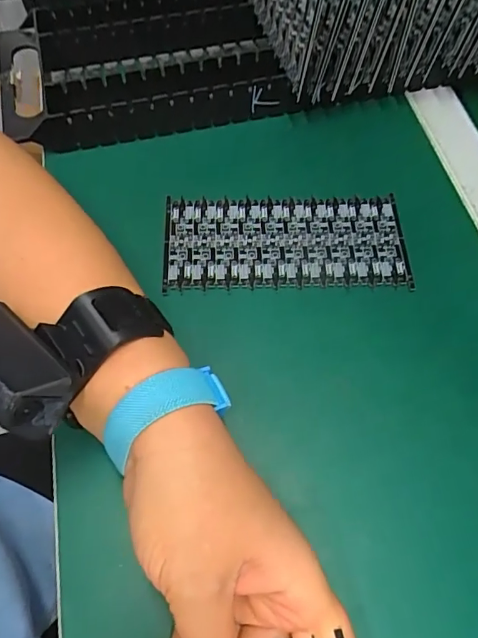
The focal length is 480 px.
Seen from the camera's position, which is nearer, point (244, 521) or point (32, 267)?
point (244, 521)

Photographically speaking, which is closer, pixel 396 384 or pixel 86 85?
pixel 396 384

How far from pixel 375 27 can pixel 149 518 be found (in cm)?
35.5

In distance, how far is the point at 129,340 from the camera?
0.217 m

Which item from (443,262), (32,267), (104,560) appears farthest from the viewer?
(443,262)

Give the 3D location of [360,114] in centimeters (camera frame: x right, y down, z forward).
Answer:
(10.1, -16.9, 41.5)

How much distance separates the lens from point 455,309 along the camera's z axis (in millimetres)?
324

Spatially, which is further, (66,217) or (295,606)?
(66,217)

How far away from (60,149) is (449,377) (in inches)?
12.81

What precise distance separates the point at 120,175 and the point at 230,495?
0.985 feet

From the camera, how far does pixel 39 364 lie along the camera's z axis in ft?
0.639

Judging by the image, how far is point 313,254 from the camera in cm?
33.2

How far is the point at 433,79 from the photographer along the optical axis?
0.404 m

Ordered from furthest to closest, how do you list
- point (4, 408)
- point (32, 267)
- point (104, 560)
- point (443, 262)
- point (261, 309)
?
point (443, 262), point (261, 309), point (32, 267), point (104, 560), point (4, 408)

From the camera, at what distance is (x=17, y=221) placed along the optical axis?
0.261m

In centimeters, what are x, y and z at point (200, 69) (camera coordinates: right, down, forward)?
(-3.0, -19.4, 38.7)

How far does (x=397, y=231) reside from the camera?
1.127 feet

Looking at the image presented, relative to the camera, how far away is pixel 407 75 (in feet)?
1.291

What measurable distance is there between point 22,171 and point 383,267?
23.0cm

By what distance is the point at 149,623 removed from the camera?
22.2 cm

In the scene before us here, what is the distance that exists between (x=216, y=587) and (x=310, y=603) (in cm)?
4.2

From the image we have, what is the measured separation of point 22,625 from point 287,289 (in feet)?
0.873

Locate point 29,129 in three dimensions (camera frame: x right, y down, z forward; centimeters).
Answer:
(-15.4, -13.9, 35.7)
